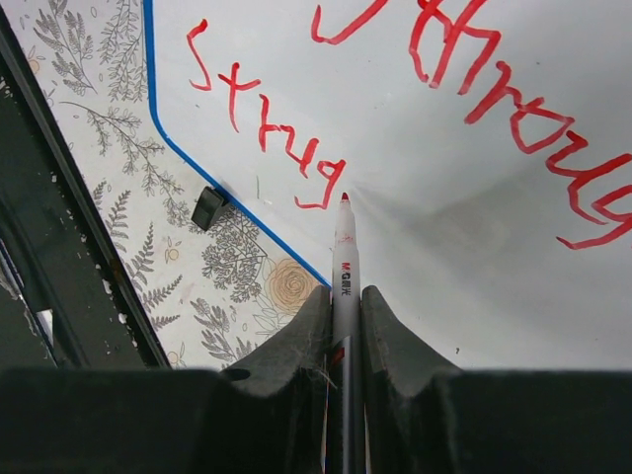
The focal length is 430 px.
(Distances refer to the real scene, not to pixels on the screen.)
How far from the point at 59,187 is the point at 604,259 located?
1.123 feet

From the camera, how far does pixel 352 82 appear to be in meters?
0.16

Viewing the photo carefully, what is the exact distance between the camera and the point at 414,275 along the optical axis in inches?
8.04

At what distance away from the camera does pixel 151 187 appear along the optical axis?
31.1 cm

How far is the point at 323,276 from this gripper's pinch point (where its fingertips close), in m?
0.11

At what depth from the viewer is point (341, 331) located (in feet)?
0.42

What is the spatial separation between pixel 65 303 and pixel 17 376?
32.9 centimetres

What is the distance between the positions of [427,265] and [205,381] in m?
0.17

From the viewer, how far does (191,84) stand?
0.23 metres

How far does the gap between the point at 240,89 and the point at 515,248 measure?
142 mm

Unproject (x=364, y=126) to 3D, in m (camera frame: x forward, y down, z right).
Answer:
(0.170, -0.044, 0.020)

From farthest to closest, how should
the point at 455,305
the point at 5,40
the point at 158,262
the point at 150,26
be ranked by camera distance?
the point at 5,40 → the point at 158,262 → the point at 150,26 → the point at 455,305

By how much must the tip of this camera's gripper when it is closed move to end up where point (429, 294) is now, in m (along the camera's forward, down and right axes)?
(0.057, 0.008, 0.045)

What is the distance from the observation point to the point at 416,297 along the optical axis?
0.21 m

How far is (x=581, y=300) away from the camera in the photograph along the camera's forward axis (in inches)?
5.93

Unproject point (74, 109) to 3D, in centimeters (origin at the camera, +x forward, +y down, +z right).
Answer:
(32.1, -9.2, -17.4)

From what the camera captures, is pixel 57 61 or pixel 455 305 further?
pixel 57 61

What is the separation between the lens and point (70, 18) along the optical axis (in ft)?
1.05

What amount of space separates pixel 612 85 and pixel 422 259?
106 millimetres

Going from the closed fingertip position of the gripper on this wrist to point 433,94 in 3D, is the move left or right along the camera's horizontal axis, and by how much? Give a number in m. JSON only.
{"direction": "right", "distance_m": 0.029}

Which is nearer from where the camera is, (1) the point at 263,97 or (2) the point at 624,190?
(2) the point at 624,190

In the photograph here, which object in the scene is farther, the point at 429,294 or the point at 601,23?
the point at 429,294

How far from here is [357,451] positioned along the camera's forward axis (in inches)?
3.82

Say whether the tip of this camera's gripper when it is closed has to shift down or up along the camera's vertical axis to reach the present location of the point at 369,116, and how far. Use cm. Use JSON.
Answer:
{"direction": "up", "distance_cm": 6.7}

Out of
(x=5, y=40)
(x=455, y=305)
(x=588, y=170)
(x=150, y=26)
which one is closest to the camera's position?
(x=588, y=170)

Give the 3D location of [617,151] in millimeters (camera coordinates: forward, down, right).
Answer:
(114, -24, 86)

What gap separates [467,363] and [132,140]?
0.874ft
